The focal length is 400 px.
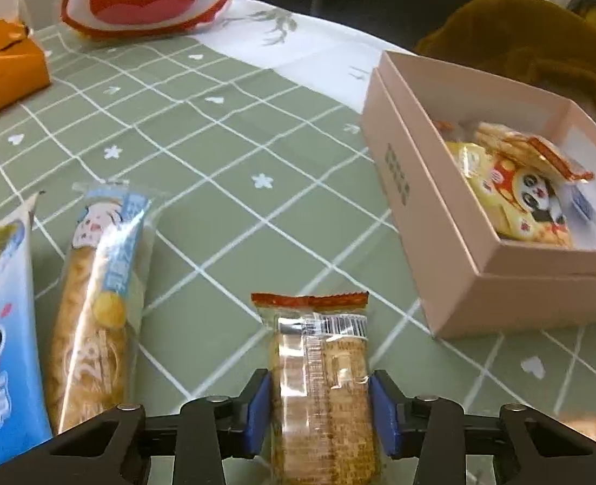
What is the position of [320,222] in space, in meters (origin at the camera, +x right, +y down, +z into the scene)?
(0.013, -0.012, 0.239)

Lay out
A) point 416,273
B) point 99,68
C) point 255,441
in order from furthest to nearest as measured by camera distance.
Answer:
point 99,68, point 416,273, point 255,441

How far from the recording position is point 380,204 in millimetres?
257

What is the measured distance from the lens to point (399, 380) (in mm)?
175

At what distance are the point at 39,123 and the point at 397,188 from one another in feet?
0.98

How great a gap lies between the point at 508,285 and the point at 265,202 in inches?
5.80

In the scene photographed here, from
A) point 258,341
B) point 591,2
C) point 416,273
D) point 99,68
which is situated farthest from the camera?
point 591,2

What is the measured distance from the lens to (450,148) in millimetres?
269

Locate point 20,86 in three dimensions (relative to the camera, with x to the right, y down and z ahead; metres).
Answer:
(-0.273, -0.161, 0.309)

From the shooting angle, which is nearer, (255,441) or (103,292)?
(255,441)

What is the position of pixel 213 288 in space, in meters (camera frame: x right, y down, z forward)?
(-0.043, 0.023, 0.200)

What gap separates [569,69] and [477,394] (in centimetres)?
64.0

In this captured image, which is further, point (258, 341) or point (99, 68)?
point (99, 68)

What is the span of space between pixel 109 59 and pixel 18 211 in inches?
11.07

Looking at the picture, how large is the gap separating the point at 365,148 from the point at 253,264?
0.14 m

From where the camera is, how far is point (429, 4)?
5.587 feet

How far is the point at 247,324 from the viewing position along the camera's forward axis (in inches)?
7.43

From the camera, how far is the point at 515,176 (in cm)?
25.3

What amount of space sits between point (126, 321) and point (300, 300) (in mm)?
74

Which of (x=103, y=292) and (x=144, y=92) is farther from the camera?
(x=144, y=92)

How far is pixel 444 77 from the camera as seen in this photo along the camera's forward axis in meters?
0.29

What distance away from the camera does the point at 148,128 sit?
0.952 feet

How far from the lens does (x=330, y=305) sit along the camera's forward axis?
0.17 m
